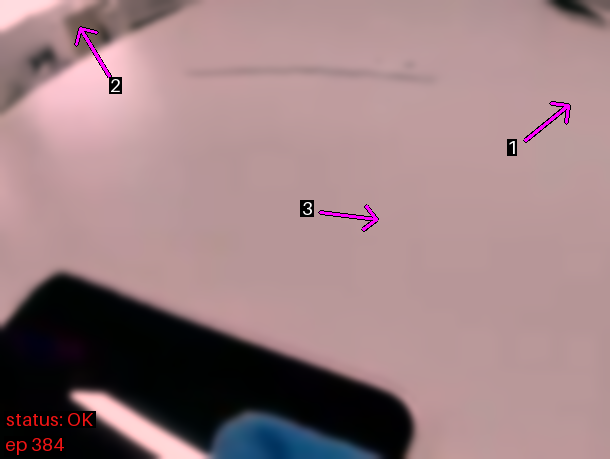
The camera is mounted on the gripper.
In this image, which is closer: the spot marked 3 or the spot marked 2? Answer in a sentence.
Depth-wise, of the spot marked 3 and the spot marked 2, the nearer is the spot marked 3.
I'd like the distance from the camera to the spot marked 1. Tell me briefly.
The spot marked 1 sits 32.9 centimeters from the camera.
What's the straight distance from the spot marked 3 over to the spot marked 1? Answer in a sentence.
In the real scene, the spot marked 3 and the spot marked 1 are separated by 23.4 centimeters, point to point.
